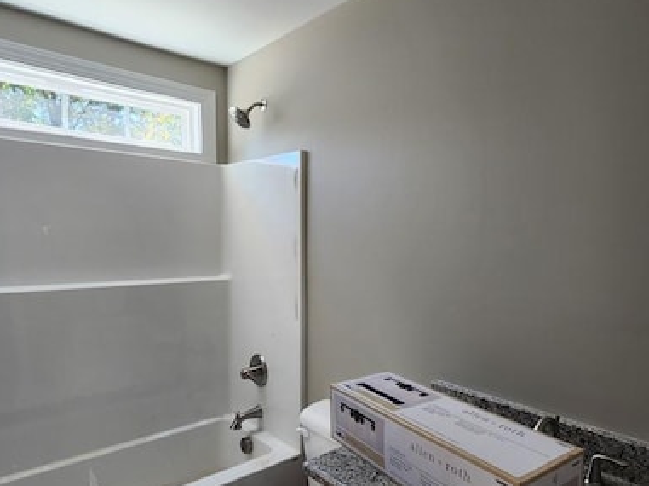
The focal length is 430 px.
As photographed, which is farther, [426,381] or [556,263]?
[426,381]

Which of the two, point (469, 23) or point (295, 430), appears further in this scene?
point (295, 430)

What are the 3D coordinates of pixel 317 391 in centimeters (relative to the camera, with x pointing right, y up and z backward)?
(-2, -71, -202)

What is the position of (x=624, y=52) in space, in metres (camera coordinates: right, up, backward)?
(0.75, 0.47, -1.03)

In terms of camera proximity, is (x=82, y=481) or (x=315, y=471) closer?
(x=315, y=471)

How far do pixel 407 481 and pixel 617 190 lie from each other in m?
0.88

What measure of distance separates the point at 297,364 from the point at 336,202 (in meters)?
0.80

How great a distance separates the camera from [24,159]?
7.10 ft

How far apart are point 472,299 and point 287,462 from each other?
4.03ft

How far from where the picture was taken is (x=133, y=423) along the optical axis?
92.4 inches

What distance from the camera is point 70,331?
222 cm

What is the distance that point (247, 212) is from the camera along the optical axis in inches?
96.5

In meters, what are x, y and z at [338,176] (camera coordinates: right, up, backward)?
(0.07, 0.27, -1.87)

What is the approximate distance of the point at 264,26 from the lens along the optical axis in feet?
6.98

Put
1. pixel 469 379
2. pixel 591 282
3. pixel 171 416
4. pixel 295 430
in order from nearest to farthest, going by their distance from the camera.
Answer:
pixel 591 282, pixel 469 379, pixel 295 430, pixel 171 416

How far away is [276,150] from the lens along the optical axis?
2.26 metres

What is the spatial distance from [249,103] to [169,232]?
32.7 inches

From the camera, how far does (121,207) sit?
2392 millimetres

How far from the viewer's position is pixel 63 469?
2.15 metres

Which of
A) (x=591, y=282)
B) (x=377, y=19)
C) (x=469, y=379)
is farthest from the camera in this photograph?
(x=377, y=19)

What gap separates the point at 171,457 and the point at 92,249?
1162mm

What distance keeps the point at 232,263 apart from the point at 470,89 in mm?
1724

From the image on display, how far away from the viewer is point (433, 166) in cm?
148
